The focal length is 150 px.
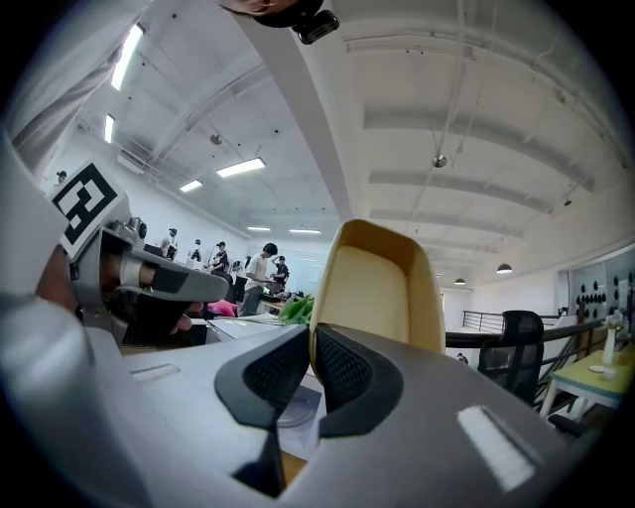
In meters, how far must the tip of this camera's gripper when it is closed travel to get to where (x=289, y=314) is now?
0.283

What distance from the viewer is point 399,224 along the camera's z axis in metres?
3.961

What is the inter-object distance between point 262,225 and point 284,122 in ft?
13.836

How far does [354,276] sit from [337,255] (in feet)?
0.098

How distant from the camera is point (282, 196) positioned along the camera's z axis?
4248 mm

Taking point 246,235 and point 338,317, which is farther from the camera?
point 246,235

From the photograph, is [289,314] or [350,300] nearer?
[350,300]

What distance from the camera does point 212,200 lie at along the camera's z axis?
472.6 centimetres

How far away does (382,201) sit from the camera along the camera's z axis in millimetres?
3481

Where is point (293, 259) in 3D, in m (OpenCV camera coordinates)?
(-0.885, 0.330, 5.582)

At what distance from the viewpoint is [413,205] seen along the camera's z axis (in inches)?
127.61

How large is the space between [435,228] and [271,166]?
15.265ft

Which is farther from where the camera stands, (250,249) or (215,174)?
(250,249)

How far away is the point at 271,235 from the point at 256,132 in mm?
4118

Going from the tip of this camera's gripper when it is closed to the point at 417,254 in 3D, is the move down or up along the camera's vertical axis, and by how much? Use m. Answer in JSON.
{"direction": "up", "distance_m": 0.048}

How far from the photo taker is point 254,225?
5735 mm

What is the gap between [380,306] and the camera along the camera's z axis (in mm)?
150

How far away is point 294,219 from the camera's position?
5344mm

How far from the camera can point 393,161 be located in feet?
7.755

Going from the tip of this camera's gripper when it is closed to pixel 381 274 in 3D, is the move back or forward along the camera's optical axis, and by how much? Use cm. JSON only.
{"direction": "forward", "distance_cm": 6.1}

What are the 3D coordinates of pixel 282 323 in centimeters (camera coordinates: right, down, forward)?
(-9.0, 19.2, 36.4)

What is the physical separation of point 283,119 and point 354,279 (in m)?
2.869

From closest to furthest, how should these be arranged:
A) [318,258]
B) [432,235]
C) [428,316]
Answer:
1. [428,316]
2. [432,235]
3. [318,258]

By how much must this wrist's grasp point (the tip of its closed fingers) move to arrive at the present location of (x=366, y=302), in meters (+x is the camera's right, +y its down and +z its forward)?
(0.060, 0.002, 0.043)

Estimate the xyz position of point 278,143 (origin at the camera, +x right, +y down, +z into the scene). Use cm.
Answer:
(-72.9, -204.3, 245.1)

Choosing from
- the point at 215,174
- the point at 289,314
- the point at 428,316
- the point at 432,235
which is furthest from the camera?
the point at 432,235

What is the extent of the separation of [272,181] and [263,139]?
1282 millimetres
